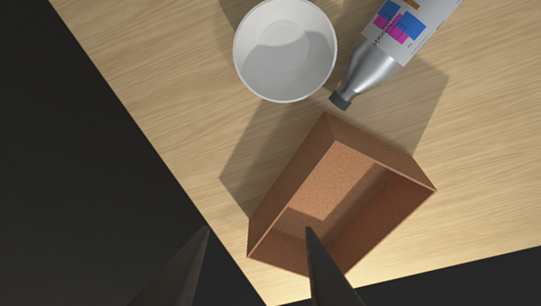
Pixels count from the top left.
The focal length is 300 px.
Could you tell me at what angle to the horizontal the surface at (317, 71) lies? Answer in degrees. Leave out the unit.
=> 57
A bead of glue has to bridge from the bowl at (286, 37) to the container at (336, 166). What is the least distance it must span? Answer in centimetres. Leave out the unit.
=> 5
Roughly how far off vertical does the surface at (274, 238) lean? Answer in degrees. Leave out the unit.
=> 0
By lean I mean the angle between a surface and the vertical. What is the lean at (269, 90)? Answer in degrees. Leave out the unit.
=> 28
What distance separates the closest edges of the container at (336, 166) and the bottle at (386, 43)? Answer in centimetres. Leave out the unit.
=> 3
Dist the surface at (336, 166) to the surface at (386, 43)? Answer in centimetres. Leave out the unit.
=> 23
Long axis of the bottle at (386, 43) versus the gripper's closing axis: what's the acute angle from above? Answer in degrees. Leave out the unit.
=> 56
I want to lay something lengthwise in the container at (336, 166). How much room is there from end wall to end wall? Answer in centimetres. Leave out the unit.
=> 26
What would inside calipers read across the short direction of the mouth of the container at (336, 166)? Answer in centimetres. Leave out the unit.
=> 18
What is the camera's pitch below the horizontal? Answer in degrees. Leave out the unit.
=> 57
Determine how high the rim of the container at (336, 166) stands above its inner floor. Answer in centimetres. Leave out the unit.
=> 9
